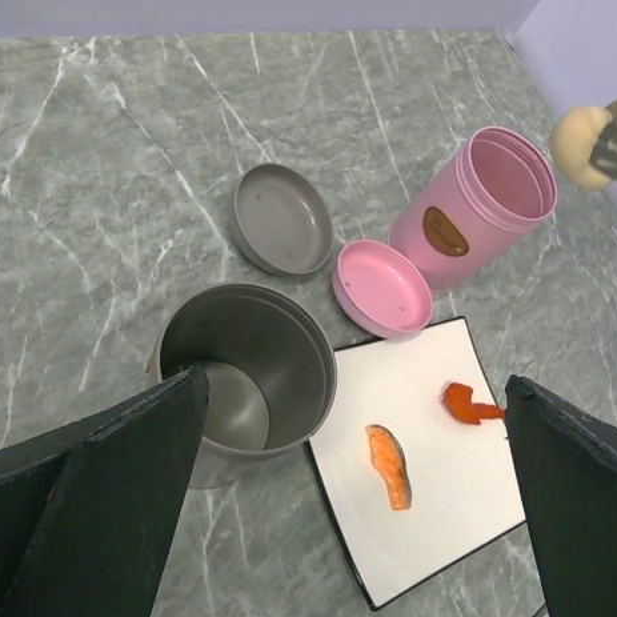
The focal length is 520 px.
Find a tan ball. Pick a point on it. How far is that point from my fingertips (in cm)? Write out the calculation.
Where the fingertips would meet: at (354, 385), depth ≈ 14.9 cm
Tan ball: at (580, 136), depth ≈ 34.1 cm
Forward = object depth - fingertip depth = 34.1 - 14.9 = 19.2 cm
Right of the fingertips ≈ 14.1 cm
Down from the fingertips ≈ -14.0 cm
Distance = sqrt(forward^2 + right^2 + down^2) = sqrt(19.2^2 + 14.1^2 + (-14.0)^2) = 27.6 cm
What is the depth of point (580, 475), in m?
0.095
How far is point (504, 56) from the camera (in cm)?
86.0
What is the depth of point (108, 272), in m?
0.437
